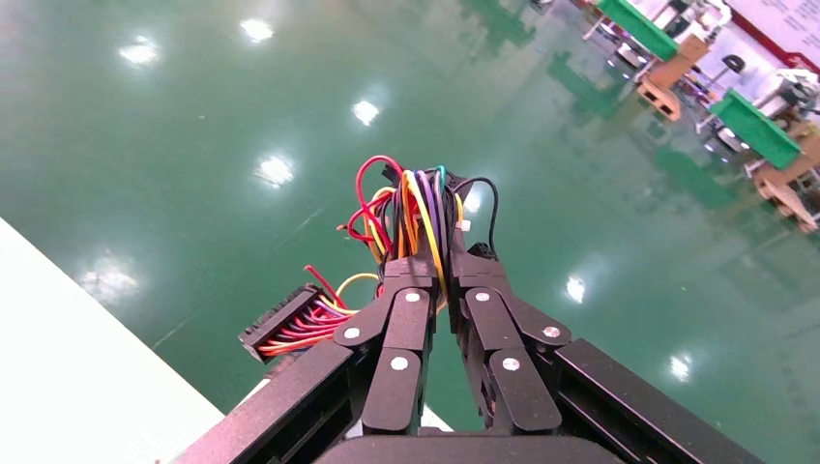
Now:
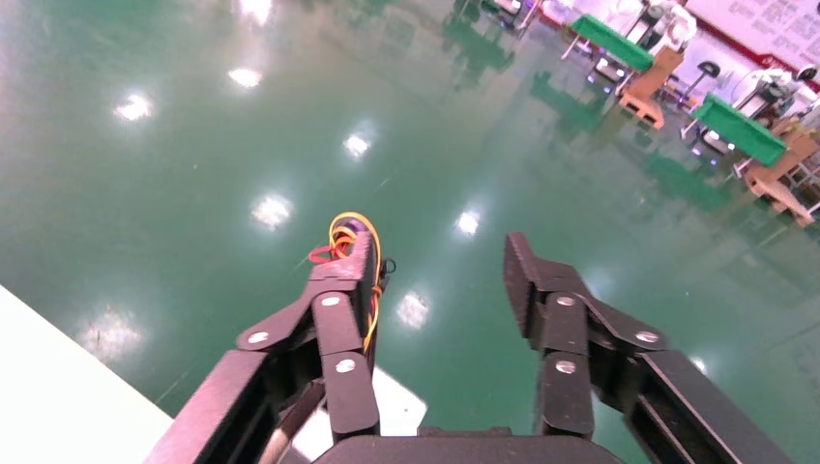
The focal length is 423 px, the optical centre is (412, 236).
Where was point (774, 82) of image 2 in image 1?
[798, 83]
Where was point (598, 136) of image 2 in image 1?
[611, 123]
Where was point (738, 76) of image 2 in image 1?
[762, 73]
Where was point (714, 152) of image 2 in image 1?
[727, 149]
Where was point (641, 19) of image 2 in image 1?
[671, 4]
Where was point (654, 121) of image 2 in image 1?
[670, 112]
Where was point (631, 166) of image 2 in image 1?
[642, 157]
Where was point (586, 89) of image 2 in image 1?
[605, 73]
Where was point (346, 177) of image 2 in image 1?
[353, 141]
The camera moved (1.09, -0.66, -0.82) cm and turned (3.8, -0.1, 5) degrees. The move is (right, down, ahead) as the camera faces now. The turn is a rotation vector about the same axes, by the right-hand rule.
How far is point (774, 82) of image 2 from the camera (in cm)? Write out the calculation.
In image 1: (798, 83)
Lens distortion: small
Without the rotation = (798, 83) rotated by (-3.8, 0.1, -5) degrees = (777, 82)
Disparity in x = 777 - 774 = 3 px, too small to triangulate
Depth by eye ≈ 331.4 cm
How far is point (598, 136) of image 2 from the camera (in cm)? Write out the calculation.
In image 1: (611, 123)
Lens distortion: small
Without the rotation = (611, 123) rotated by (-3.8, 0.1, -5) degrees = (599, 136)
Disparity in x = 599 - 598 = 1 px, too small to triangulate
Depth by eye ≈ 309.9 cm
